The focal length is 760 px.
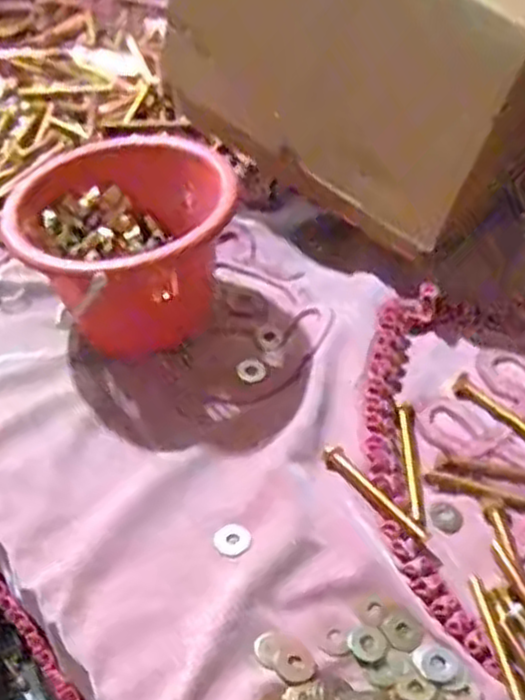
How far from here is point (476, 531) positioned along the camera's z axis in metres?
0.531

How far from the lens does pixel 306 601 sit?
0.490 meters

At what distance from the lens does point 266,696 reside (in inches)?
17.43

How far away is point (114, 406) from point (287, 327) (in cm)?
17.1

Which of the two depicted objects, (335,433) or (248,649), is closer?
(248,649)

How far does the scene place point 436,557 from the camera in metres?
0.512

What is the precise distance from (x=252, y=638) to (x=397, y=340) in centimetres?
30.0

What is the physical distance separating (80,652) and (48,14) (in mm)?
776

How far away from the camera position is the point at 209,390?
0.627 m

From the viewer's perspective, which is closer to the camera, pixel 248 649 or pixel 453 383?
pixel 248 649

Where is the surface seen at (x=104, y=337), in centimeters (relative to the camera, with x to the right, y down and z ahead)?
(-13.2, -0.6, 65.0)

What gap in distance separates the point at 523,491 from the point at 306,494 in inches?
6.27

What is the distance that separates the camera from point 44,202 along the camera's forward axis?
2.151 feet

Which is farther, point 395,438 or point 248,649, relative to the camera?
point 395,438

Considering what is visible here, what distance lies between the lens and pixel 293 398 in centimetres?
61.9

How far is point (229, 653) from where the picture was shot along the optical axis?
18.13 inches

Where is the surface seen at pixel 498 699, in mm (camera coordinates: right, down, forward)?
(151, 220, 447)

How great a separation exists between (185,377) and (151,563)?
175 millimetres

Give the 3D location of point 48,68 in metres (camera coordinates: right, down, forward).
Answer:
(-0.227, -0.282, 0.890)

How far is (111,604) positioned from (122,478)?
10.4cm

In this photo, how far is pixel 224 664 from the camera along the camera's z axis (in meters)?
0.455
